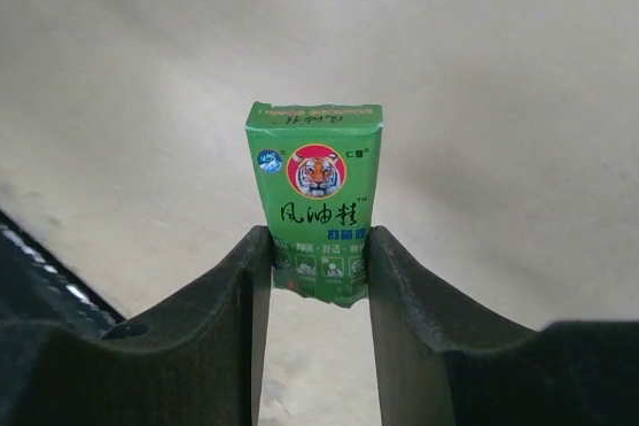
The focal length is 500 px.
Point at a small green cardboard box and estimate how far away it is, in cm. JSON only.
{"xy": [313, 144], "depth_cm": 12.4}
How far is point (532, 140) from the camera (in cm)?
21.6
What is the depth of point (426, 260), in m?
0.24
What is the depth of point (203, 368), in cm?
6.2
